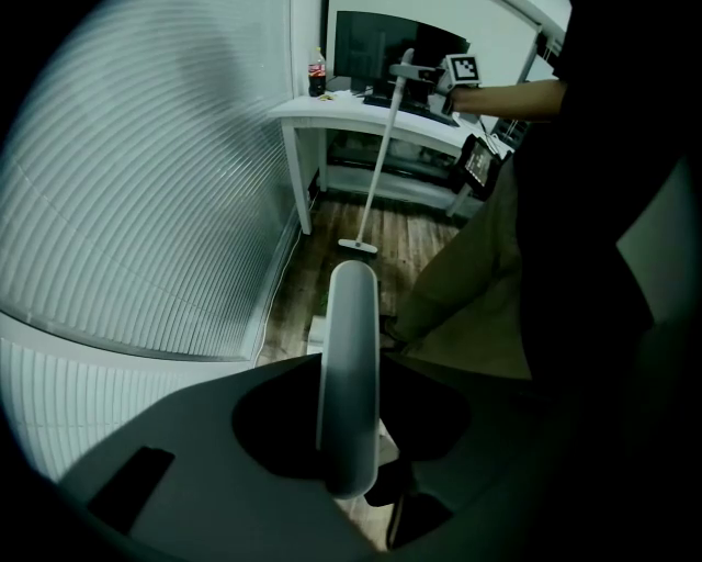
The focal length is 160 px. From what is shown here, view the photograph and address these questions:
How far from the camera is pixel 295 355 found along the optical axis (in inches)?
29.70

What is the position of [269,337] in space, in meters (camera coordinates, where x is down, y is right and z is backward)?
(0.306, -0.410, -0.773)

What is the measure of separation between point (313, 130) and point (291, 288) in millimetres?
1054

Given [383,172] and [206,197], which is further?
[383,172]

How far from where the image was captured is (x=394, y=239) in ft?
3.726

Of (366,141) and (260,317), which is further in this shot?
(366,141)

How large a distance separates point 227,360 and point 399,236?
1.242 meters

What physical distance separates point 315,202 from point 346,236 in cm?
41.1

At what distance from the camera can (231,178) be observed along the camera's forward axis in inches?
16.92

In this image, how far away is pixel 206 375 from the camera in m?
0.391

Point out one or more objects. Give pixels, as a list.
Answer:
- broom (383,150)

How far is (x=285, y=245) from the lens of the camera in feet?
3.216

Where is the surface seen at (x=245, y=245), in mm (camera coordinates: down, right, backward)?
(-135, -428, -608)

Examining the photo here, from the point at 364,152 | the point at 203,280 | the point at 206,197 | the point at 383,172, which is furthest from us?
the point at 364,152

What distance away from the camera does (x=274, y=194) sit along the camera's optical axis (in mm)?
751

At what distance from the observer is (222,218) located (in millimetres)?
443

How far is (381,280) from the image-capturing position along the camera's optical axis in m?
0.984

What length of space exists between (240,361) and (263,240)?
1.886 feet
